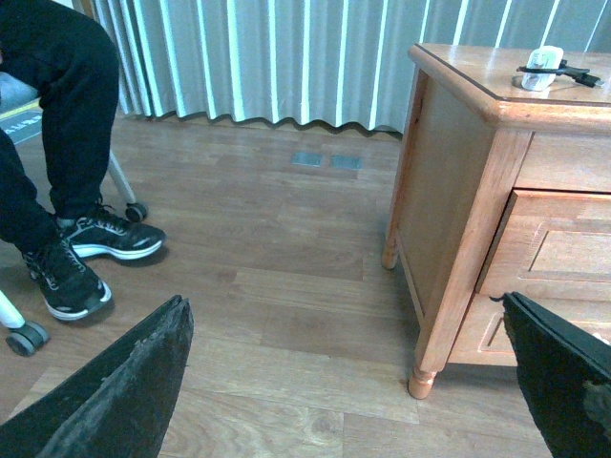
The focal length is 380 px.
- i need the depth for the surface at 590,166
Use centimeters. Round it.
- 40 centimeters
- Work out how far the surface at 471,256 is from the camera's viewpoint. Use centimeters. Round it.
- 47 centimeters
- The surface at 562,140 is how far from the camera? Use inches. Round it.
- 15 inches
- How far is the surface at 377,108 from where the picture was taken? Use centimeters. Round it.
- 178 centimeters
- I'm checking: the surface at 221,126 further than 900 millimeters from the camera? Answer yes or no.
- yes
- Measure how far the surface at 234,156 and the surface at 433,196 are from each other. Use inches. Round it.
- 44 inches
